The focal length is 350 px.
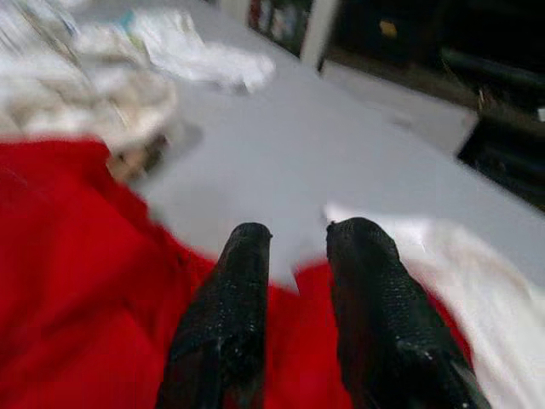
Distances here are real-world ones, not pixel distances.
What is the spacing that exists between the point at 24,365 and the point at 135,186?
0.622 feet

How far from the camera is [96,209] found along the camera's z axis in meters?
0.192

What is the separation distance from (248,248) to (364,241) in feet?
0.095

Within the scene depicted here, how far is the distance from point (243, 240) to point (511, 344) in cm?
25.0

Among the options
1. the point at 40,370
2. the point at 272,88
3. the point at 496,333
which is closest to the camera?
the point at 40,370

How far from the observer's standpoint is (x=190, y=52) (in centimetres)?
56.5

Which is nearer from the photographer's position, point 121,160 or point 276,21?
point 121,160

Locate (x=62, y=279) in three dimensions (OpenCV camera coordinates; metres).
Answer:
(-0.102, 0.038, 0.165)

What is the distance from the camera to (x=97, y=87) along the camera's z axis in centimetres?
33.3

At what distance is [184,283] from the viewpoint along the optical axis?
0.690ft

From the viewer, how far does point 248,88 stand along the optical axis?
1.798 feet

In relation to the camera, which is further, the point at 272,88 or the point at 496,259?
the point at 272,88

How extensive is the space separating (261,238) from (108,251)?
0.116 metres

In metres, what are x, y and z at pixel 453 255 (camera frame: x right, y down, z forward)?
(0.170, 0.050, 0.313)

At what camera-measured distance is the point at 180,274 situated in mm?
214

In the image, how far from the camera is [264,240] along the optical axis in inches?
3.71

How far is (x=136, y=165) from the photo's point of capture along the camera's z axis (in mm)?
320

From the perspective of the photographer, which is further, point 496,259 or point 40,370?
point 496,259

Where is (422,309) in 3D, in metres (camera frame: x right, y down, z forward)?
(0.028, 0.020, 0.062)

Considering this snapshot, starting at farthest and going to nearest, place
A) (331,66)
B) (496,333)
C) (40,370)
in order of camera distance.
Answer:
(331,66)
(496,333)
(40,370)

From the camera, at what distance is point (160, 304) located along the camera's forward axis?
0.637ft

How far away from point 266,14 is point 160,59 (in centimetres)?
80.3
